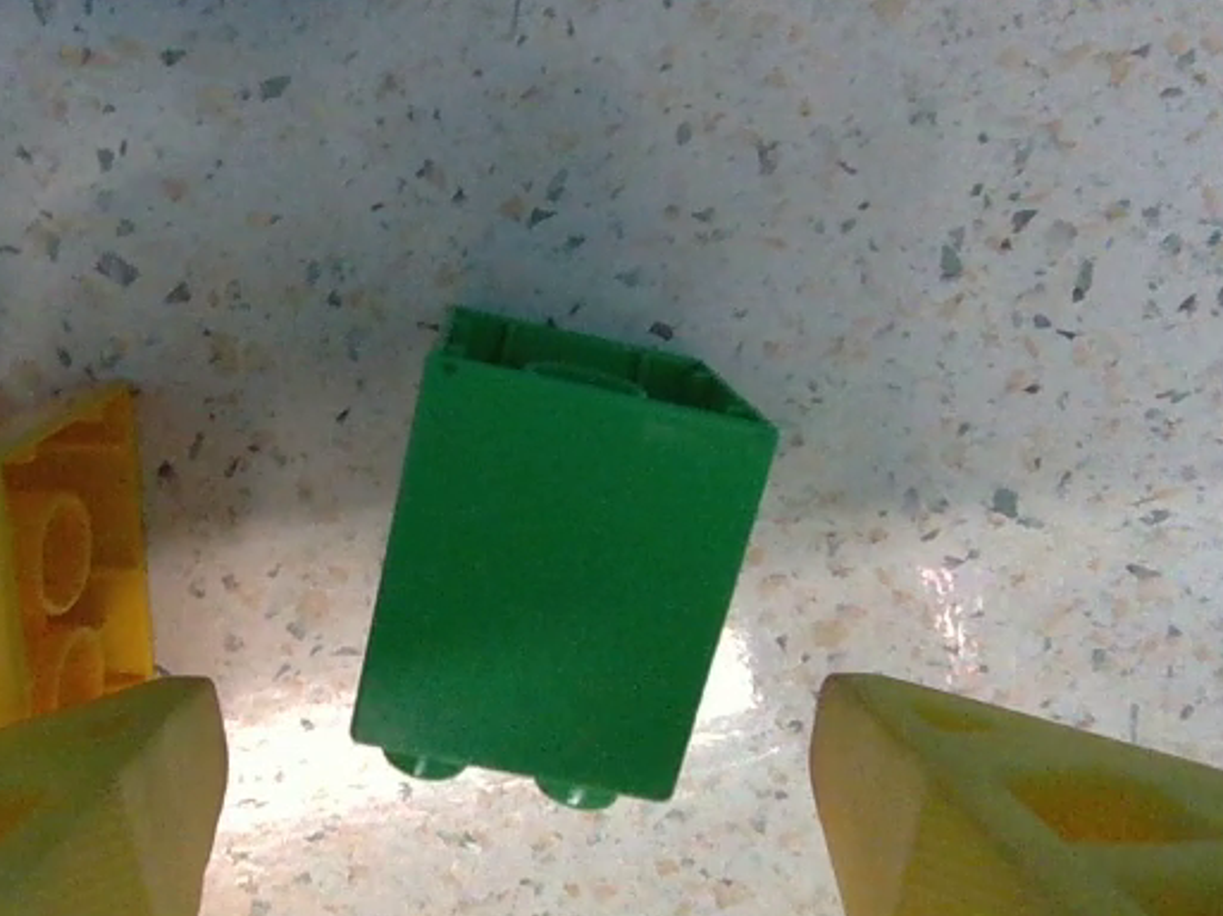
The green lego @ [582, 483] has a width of 1.2 inches.
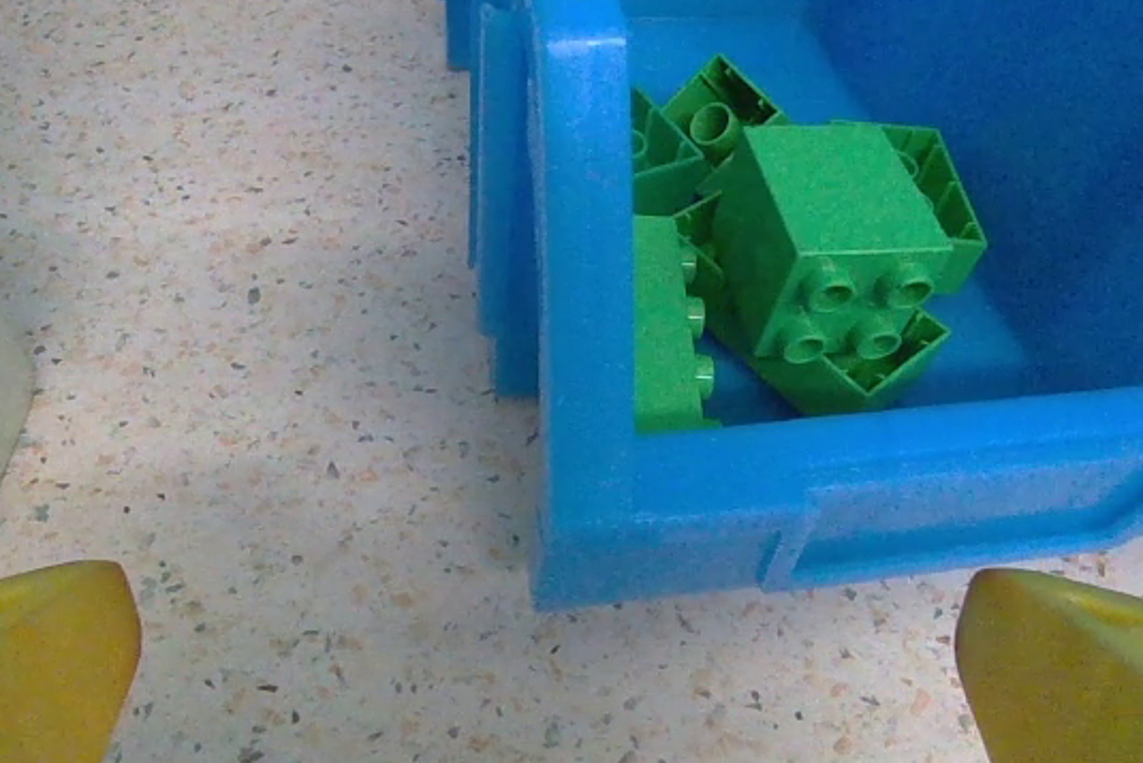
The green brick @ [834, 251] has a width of 1.9 inches.
